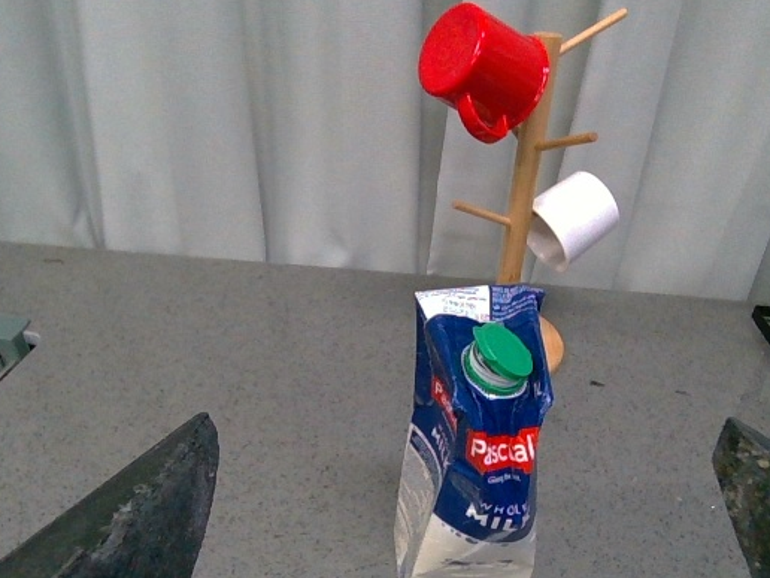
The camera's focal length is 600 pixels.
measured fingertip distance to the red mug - 36.2 cm
